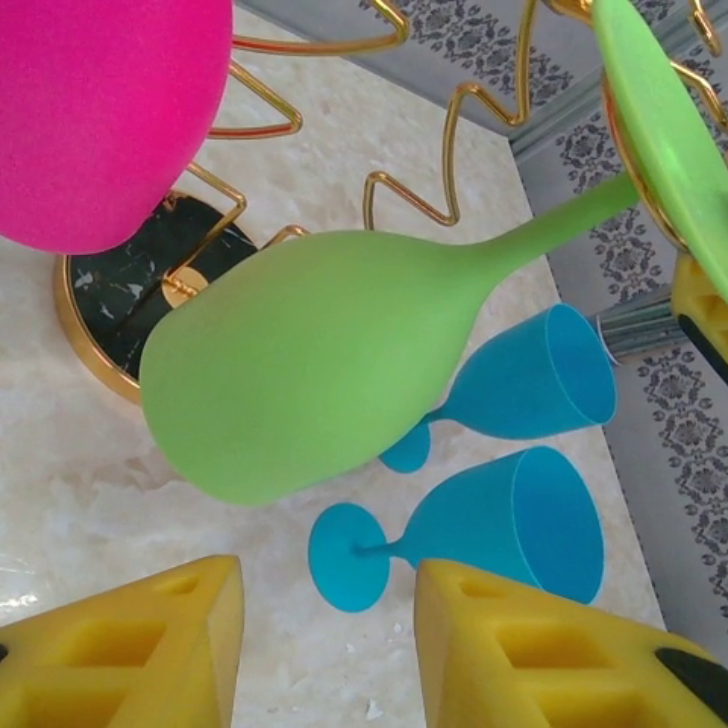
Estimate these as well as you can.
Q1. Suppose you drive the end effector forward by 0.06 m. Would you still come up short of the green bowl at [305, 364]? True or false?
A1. True.

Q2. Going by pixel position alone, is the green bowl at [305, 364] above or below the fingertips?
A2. Above.

